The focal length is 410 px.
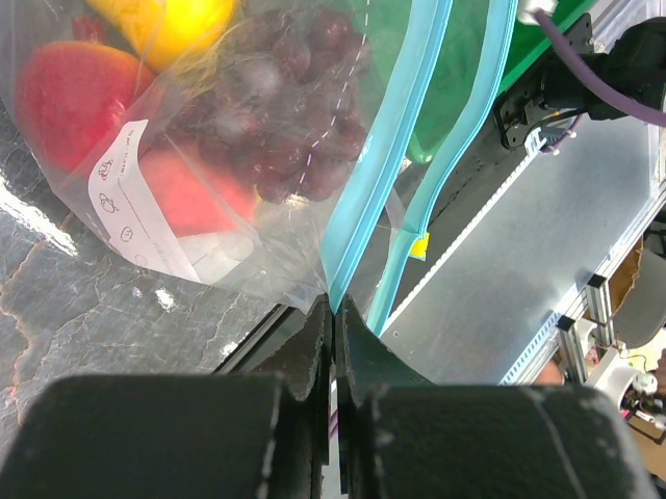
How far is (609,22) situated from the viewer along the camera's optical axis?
1.856 ft

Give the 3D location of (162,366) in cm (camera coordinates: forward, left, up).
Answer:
(34.9, 15.1, -9.9)

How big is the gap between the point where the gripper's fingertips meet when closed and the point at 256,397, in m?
0.12

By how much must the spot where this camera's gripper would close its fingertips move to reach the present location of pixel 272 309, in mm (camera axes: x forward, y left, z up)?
(246, 63, -38)

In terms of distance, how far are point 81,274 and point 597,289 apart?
33.71 inches

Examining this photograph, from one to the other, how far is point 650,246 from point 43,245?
1577 millimetres

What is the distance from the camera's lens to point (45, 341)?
0.954 feet

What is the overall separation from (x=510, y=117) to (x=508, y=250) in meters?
0.20

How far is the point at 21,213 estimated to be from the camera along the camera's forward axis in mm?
259

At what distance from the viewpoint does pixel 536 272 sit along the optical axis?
2.202 feet

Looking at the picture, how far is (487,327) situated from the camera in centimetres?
63.5

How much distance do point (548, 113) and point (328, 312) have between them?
53.1 centimetres

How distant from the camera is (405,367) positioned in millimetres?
85

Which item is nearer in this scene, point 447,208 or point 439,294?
point 447,208

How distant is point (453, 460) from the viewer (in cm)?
3.0

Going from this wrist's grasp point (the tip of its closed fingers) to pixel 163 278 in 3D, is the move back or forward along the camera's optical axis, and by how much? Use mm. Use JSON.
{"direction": "forward", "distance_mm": 176}

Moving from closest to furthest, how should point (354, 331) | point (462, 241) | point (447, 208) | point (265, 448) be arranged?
1. point (265, 448)
2. point (354, 331)
3. point (447, 208)
4. point (462, 241)

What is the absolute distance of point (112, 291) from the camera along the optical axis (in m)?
0.31

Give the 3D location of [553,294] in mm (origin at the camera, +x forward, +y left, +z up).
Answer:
(734, -387, -79)

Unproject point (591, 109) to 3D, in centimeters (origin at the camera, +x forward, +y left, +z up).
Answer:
(46.1, -28.8, 16.2)

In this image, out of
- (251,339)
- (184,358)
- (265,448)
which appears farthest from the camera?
(251,339)

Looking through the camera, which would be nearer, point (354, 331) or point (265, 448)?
point (265, 448)

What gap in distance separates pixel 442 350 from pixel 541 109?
0.35 meters

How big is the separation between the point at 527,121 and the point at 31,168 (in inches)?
20.26

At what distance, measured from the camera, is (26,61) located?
22.9 cm

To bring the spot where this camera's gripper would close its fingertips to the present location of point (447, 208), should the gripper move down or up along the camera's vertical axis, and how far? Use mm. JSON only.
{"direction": "up", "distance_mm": 70}

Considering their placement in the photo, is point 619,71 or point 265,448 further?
point 619,71
